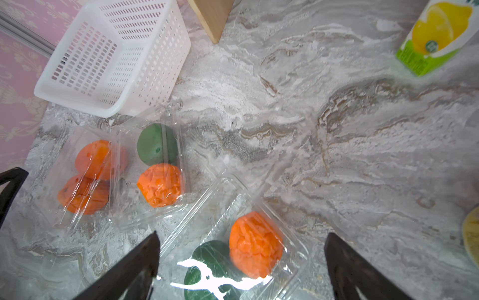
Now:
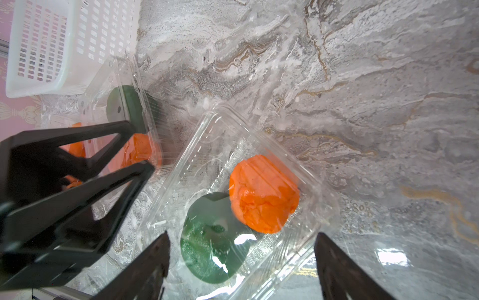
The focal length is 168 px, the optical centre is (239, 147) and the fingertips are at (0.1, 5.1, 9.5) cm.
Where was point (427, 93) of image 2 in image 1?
[392, 209]
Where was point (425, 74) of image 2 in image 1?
[392, 196]
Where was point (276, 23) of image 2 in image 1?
[295, 119]
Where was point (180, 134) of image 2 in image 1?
[197, 177]
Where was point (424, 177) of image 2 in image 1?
[386, 271]
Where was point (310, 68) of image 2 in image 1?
[316, 163]
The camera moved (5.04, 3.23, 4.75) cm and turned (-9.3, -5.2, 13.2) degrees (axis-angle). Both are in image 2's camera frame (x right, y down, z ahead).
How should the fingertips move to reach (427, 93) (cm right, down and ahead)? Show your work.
Match in image 1: (392, 209)
Lens distortion: small, but non-square pixels can throw off triangulation
Depth ≈ 13.1 cm
Right of the camera ≈ 14.7 cm
Down from the camera ≈ -3.9 cm
From the fingertips = (right, down, depth) - fingertips = (14.7, -3.9, 13.1) - (0.1, 5.1, 9.5) = (14.6, -9.0, 3.6) cm
Between the fingers? no
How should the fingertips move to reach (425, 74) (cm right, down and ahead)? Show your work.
Match in image 1: (392, 196)
Lens distortion: small, but non-square pixels can throw off triangulation
Depth ≈ 13.2 cm
Right of the camera ≈ 14.6 cm
Down from the camera ≈ -5.3 cm
From the fingertips = (right, down, depth) - fingertips = (14.6, -5.3, 13.2) - (0.1, 5.1, 9.5) = (14.5, -10.4, 3.7) cm
Between the fingers? no
